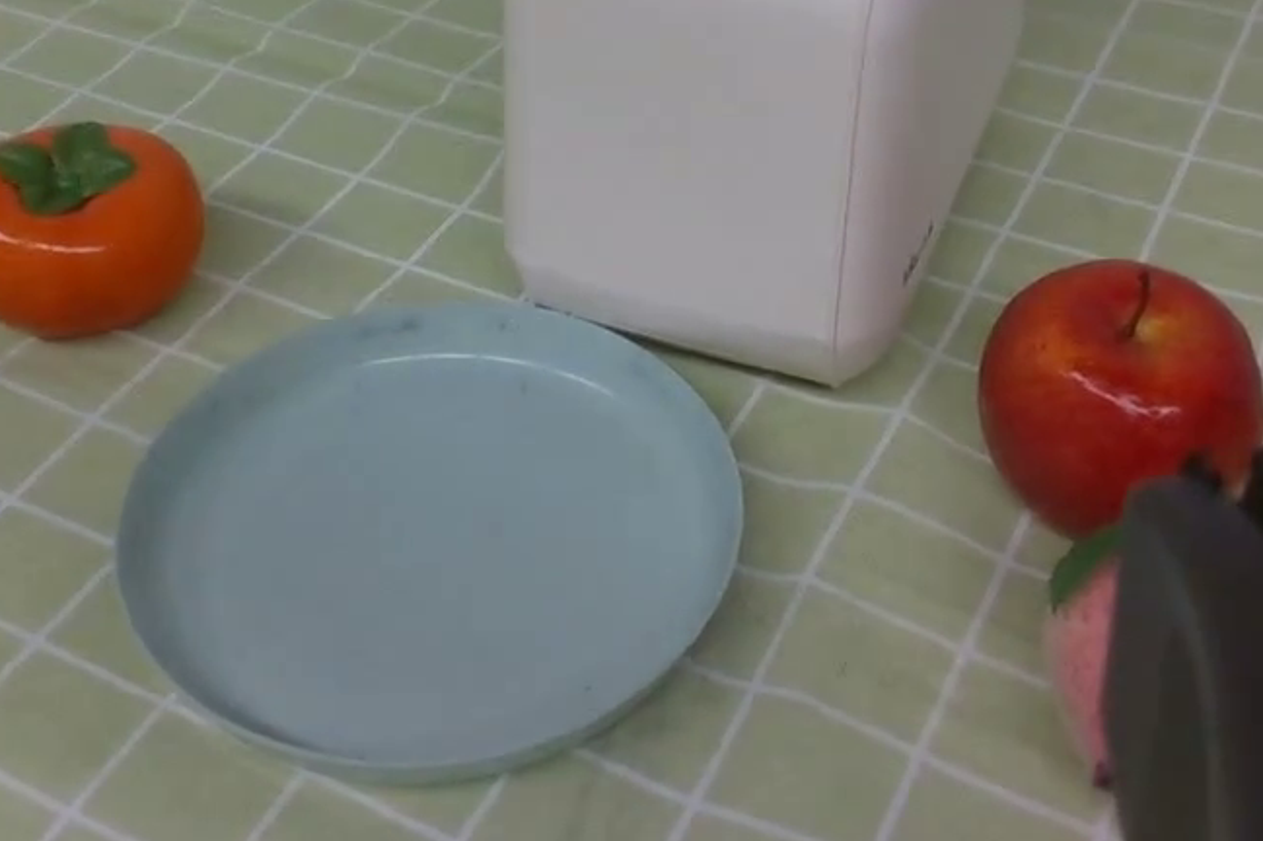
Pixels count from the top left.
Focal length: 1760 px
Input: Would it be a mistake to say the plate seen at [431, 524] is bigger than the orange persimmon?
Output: No
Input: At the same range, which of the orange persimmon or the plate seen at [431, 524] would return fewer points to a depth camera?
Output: The orange persimmon
